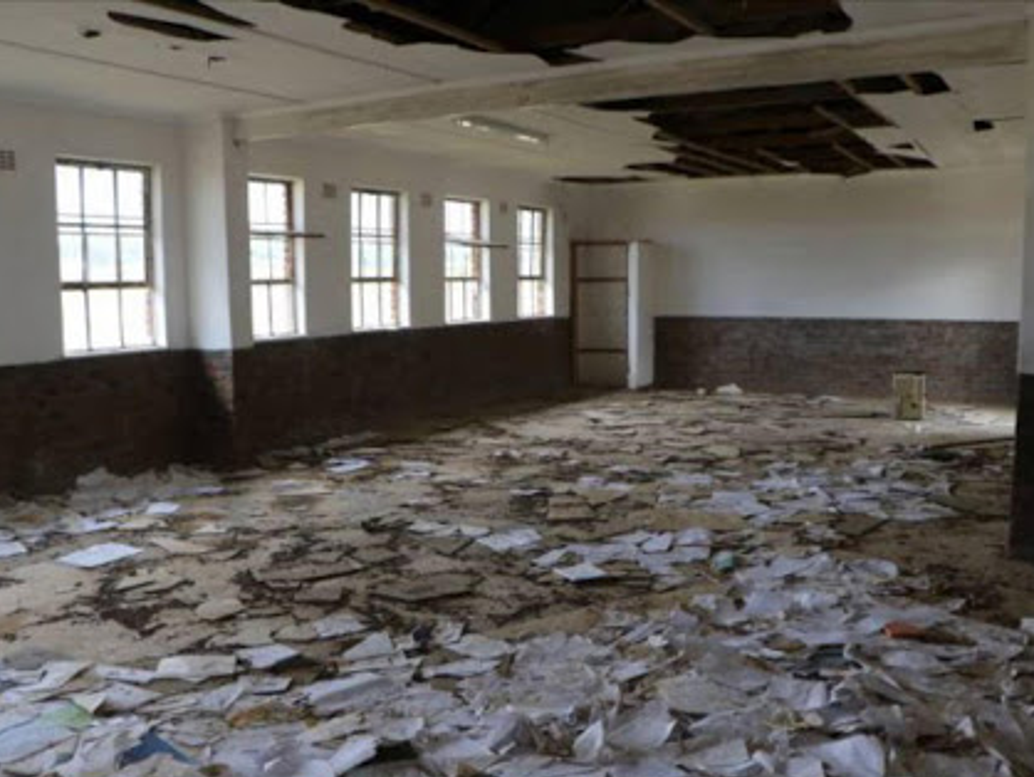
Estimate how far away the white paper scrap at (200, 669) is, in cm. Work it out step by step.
Edge pixels: (154, 669), (237, 667)
Real size: about 37.1 cm
Size in pixels = sqrt((237 - 154)^2 + (669 - 667)^2) = 83 px
Focal length: about 1060 px
Depth = focal length * real size / size in pixels = 1060 * 37.1 / 83 = 473.8 cm
